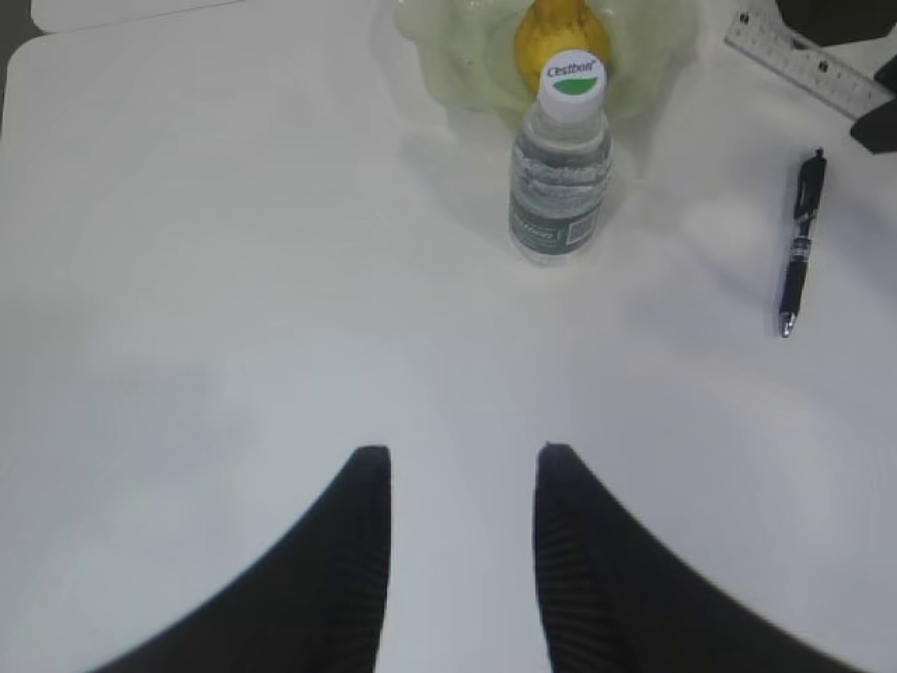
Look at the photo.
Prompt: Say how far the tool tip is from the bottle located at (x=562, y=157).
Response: Approx. 28.0 cm.

